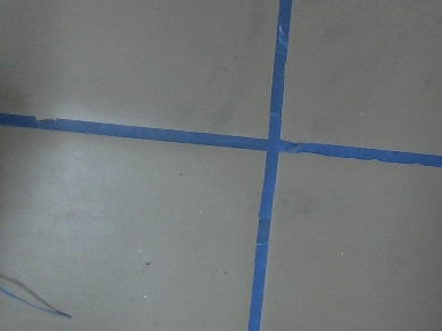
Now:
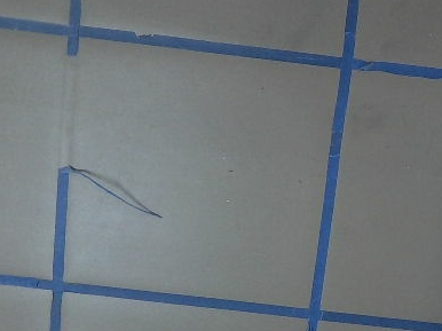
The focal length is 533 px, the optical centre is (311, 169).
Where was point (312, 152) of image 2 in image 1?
[237, 241]
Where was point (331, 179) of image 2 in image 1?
[259, 269]
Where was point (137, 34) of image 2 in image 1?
[38, 119]
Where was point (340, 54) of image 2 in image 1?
[266, 136]
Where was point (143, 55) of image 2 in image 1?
[44, 141]
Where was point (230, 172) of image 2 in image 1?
[147, 265]
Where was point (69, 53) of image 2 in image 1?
out of view
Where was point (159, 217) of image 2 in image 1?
[68, 317]
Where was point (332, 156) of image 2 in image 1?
[260, 244]
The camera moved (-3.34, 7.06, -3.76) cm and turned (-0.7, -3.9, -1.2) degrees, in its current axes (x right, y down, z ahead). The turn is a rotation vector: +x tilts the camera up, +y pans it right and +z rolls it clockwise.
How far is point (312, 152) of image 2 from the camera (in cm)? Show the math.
In image 1: (237, 241)
Lens distortion: small
Corrected for the turn = (237, 241) rotated by (0.7, 3.9, 1.2) degrees = (272, 233)
Shift in y = 233 - 152 = 81 px
Pixels from centre = 233 - 169 = 64 px
Depth = (focal length * move down - pixels from centre * move ahead) / shift = (533 * 7.06 - 64 * (-3.76)) / 81 = (3762.98 - (-240.64)) / 81 = 4003.62 / 81 = 49.4 cm
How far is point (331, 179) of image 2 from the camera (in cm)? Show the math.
In image 1: (259, 269)
Lens distortion: small
Corrected for the turn = (259, 269) rotated by (0.7, 3.9, 1.2) degrees = (294, 261)
Shift in y = 261 - 179 = 82 px
Pixels from centre = 261 - 169 = 92 px
Depth = (focal length * move down - pixels from centre * move ahead) / shift = (533 * 7.06 - 92 * (-3.76)) / 82 = (3762.98 - (-345.92)) / 82 = 4108.9 / 82 = 50.1 cm
